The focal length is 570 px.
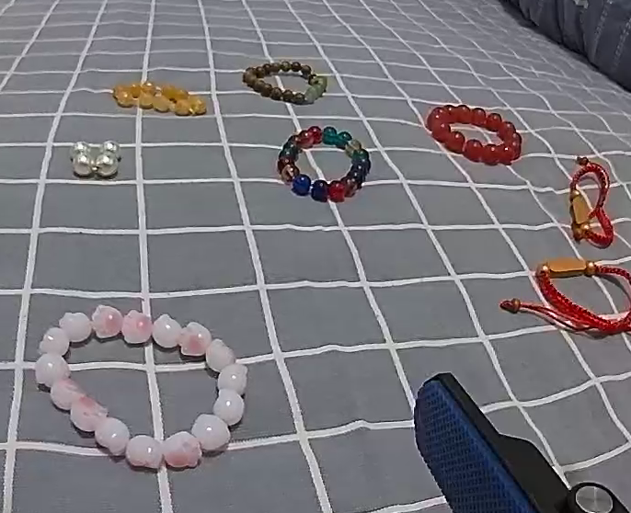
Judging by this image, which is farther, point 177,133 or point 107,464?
point 177,133

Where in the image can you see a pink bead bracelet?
(140, 385)

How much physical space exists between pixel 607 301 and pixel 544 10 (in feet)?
1.85

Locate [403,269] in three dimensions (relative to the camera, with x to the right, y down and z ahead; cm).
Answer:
(4.3, 0.7, 27.2)

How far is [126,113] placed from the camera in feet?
1.07

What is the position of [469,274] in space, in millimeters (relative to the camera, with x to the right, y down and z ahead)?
(79, 9, 281)

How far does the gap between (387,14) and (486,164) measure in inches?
12.71

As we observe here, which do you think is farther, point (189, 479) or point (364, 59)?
point (364, 59)

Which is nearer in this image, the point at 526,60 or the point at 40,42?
the point at 40,42

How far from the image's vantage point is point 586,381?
0.24 metres

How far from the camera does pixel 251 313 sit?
0.758 ft

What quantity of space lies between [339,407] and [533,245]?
0.17 m

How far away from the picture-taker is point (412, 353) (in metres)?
0.23

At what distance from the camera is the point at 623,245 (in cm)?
33.2

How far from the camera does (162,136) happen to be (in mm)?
312

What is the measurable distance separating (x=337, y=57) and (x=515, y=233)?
0.776 ft

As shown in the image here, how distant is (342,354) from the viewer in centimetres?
22.5

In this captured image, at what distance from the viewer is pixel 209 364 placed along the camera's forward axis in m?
0.20
